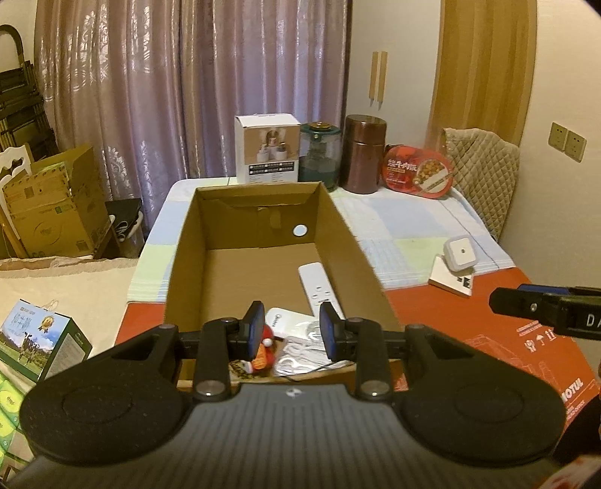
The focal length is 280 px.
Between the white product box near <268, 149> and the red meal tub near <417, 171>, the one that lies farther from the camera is the red meal tub.
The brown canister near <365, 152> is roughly 10.8 cm across.
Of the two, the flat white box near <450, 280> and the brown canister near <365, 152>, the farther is the brown canister.
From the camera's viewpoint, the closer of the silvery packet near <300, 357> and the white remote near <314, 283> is the silvery packet.
